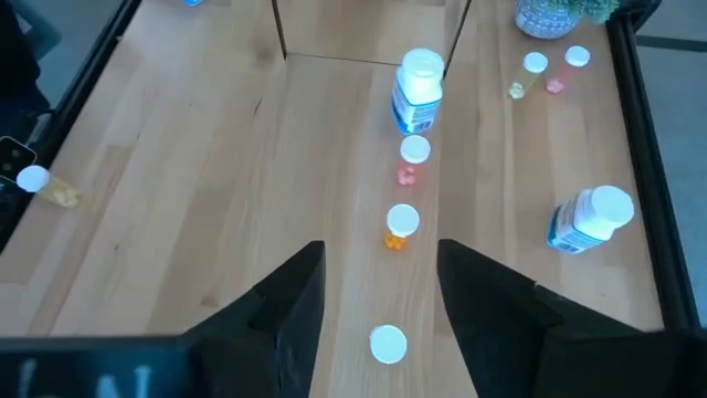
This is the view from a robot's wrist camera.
Pick the larger one by real-world size: the white cap near [389, 342] or the white-capped bottle near [598, 211]. the white-capped bottle
The white cap near [389, 342] is the target. Which way does the white-capped bottle near [598, 211] have to move in the image to reach it, right or left? left
The white-capped bottle near [598, 211] is where the white blue-labelled bottle near [421, 71] has to end up. Which way does it move, left or right? right
Should the white cap near [389, 342] go down or up in the frame in order to reach the white-capped bottle near [598, 211]? up
